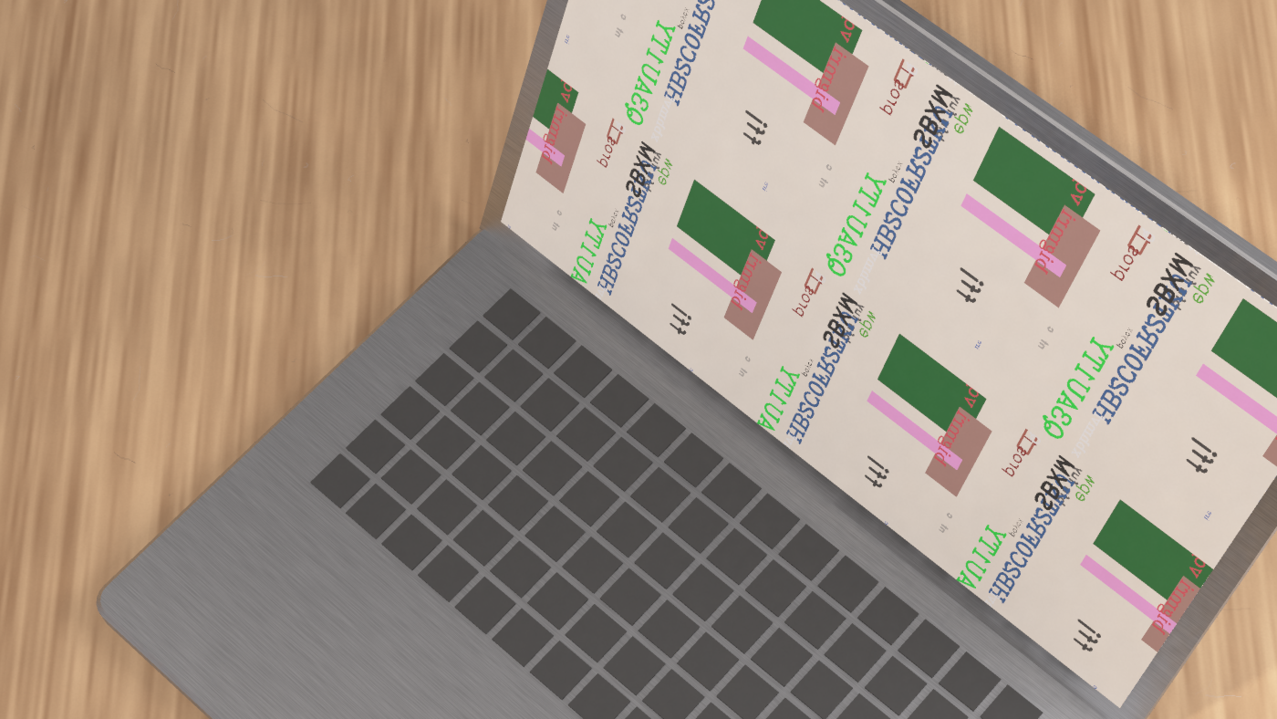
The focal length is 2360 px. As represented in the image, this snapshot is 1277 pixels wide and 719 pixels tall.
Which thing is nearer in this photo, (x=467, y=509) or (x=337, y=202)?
(x=467, y=509)

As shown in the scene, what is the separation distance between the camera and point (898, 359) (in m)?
0.84

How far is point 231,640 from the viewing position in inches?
34.24

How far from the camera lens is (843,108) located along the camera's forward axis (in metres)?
0.80

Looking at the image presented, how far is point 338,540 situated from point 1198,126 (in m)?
0.39

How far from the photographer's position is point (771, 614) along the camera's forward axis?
2.853 ft

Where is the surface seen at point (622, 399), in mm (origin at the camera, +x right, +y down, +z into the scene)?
(-6, 15, 909)

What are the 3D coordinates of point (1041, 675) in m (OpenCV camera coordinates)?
(0.146, 0.115, 0.857)

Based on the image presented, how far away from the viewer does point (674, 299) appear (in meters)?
0.90

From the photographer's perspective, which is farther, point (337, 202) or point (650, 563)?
point (337, 202)

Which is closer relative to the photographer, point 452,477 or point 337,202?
point 452,477

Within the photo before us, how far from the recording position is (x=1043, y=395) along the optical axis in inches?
31.60

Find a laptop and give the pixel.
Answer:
(755, 411)

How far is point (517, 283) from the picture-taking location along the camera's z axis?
3.066 ft

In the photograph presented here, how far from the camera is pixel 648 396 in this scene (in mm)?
911

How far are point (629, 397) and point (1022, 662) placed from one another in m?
0.18

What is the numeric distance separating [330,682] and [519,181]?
207mm

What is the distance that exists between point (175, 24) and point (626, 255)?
24.4 centimetres
